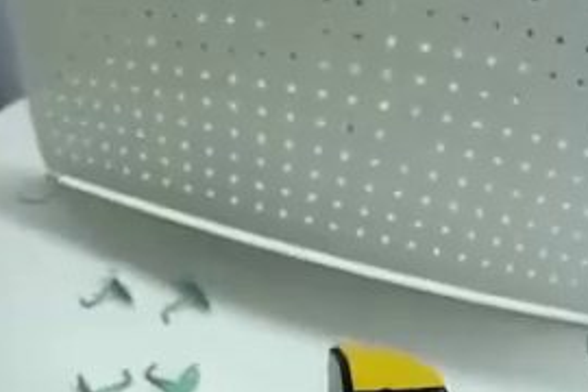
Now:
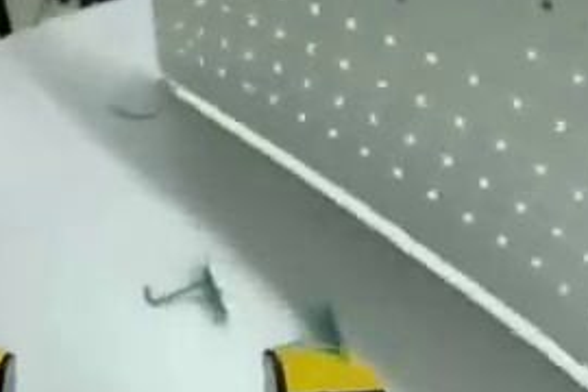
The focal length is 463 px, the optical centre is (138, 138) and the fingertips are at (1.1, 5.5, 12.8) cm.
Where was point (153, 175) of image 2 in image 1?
[60, 234]
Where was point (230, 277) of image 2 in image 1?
[130, 279]
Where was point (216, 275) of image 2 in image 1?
[121, 281]
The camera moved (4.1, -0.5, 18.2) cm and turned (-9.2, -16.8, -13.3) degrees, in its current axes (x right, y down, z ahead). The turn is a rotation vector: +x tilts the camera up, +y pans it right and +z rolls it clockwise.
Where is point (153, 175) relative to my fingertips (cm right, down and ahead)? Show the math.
In image 1: (60, 234)
Lens distortion: too large to triangulate
Estimated depth ~ 34.0 cm
Right of the camera = (x - centre x) * depth / focal length = (153 - 138) * 34.0 / 463 = 1.1 cm
Down from the camera = (y - centre y) * depth / focal length = (175 - 138) * 34.0 / 463 = 2.7 cm
From the fingertips = (right, down, depth) - fingertips = (1.1, 2.7, 34.0) - (1.1, 5.5, 12.8) = (0.0, -2.8, 21.2) cm
If I closed now, would that point be between the fingertips? no
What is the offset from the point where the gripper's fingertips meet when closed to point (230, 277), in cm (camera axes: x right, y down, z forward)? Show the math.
In image 1: (130, 279)
Lens distortion: small
Without the rotation = (130, 279) rotated by (9.2, 16.8, 13.3) degrees = (242, 214)
Disparity in y = 214 - 277 = -63 px
Pixels from centre = 214 - 138 = 76 px
Depth = (focal length * move down - pixels from centre * move ahead) / disparity = (463 * (-0.5) - 76 * 18.2) / (-63) = (-231.5 - 1383.2) / (-63) = -1614.7 / (-63) = 25.6 cm
Right of the camera ~ 5.3 cm
Down from the camera ~ 8.1 cm
From the fingertips = (right, down, depth) - fingertips = (5.3, 8.1, 25.6) - (1.1, 5.5, 12.8) = (4.2, 2.6, 12.8) cm
If I closed now, would that point be between the fingertips? no
